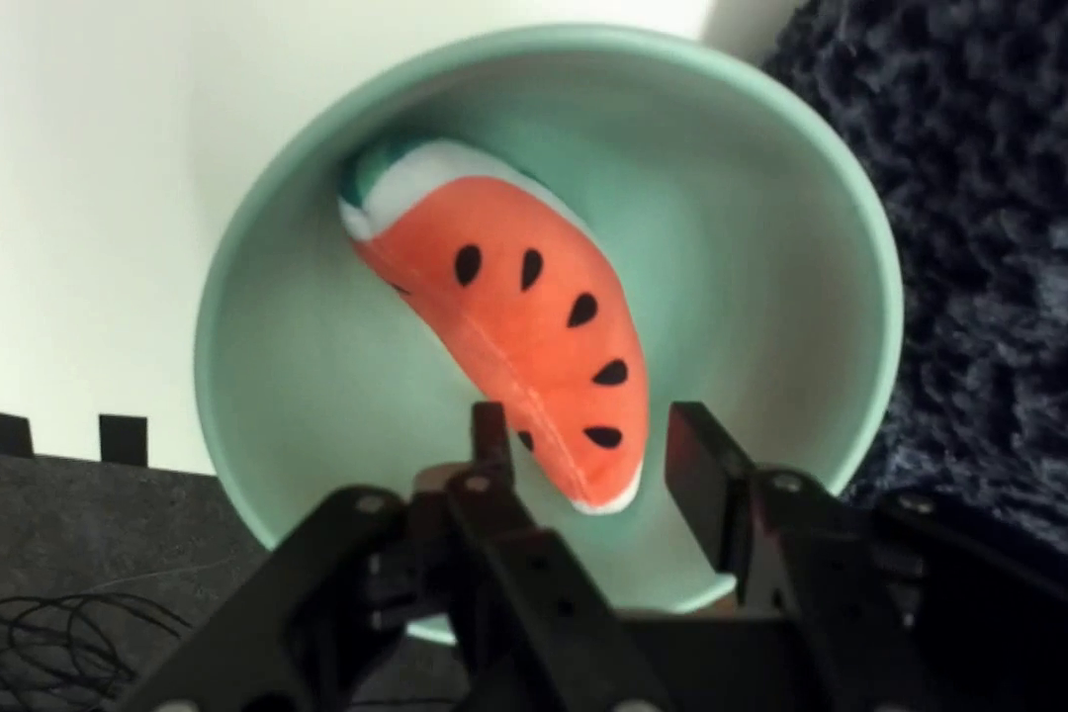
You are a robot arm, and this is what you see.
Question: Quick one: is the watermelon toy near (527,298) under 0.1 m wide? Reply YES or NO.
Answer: YES

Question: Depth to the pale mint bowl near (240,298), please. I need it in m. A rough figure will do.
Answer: Close to 0.17 m.

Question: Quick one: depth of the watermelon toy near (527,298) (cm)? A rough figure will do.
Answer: Around 19 cm.

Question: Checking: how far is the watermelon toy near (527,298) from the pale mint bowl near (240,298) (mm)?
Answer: ~74 mm

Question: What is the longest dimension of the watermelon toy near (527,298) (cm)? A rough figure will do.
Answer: I'd put the watermelon toy near (527,298) at 10 cm.

